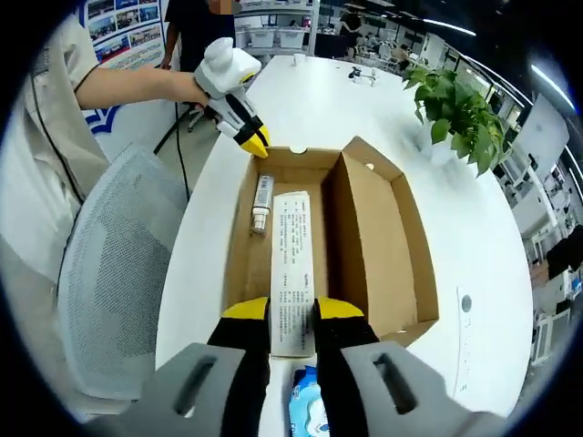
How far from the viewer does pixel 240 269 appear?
23.8cm

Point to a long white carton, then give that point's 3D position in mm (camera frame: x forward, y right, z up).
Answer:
[293, 269], at (120, 1, -35)

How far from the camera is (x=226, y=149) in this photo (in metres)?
0.432

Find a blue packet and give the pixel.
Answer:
[305,410]

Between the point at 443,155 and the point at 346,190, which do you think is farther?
the point at 443,155

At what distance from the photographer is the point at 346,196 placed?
0.928ft

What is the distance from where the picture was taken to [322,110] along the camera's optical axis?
1.842ft

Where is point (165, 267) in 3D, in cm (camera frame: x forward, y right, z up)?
(30.0, -24.3, -10.0)

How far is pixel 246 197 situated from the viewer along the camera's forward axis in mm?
276

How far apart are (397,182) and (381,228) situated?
0.511 ft

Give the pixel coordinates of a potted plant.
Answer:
(461,109)

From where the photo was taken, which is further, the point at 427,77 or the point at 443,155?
the point at 443,155

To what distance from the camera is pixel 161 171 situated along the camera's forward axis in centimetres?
29.6

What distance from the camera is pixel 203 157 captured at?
1.506 m

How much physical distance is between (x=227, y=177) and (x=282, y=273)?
317 millimetres

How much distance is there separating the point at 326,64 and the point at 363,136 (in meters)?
0.942

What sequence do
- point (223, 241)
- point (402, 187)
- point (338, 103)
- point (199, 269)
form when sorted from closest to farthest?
point (199, 269) → point (223, 241) → point (402, 187) → point (338, 103)

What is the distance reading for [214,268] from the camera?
0.283 metres

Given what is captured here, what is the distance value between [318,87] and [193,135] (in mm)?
1530

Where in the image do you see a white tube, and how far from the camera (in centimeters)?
[262, 204], 31.5 centimeters

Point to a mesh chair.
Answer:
(109, 281)

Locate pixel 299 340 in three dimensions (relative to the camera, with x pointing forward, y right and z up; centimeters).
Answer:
(9.8, 0.4, -7.5)
